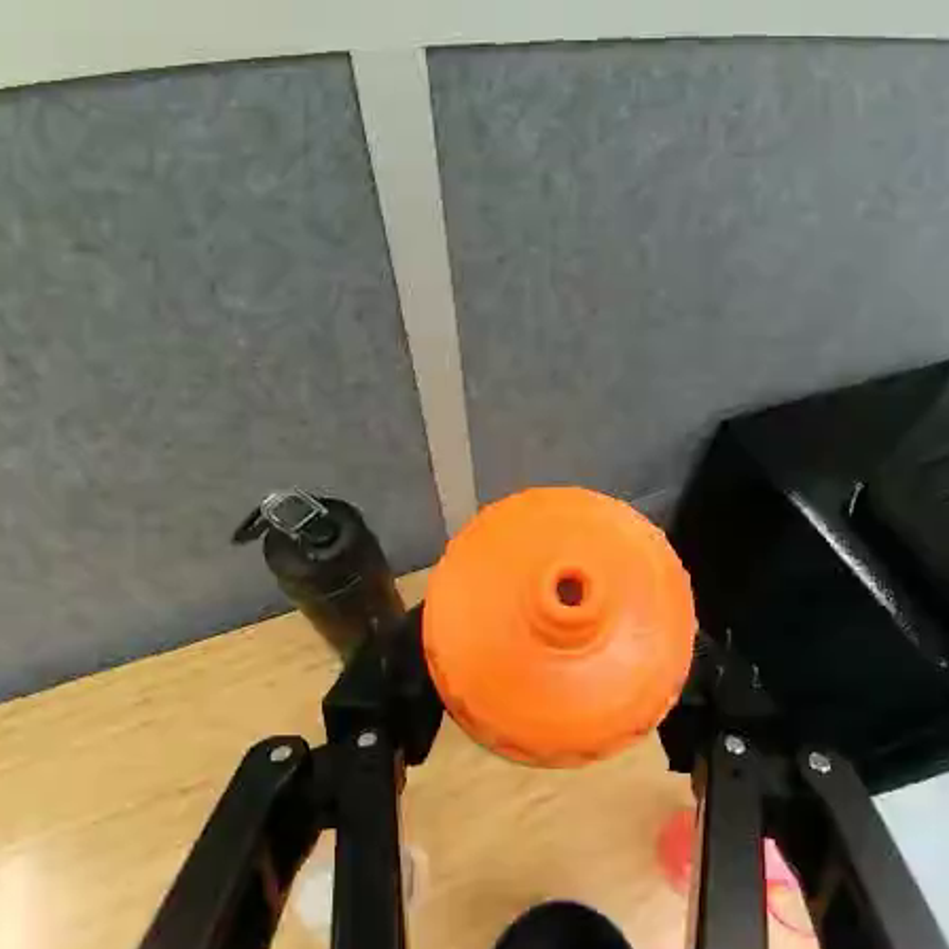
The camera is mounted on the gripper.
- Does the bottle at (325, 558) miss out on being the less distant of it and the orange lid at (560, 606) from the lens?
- Yes
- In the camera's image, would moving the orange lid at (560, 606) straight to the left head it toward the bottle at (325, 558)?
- Yes
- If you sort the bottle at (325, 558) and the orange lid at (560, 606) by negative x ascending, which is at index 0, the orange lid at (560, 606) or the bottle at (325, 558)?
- The orange lid
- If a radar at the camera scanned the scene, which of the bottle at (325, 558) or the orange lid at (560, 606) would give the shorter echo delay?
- The orange lid
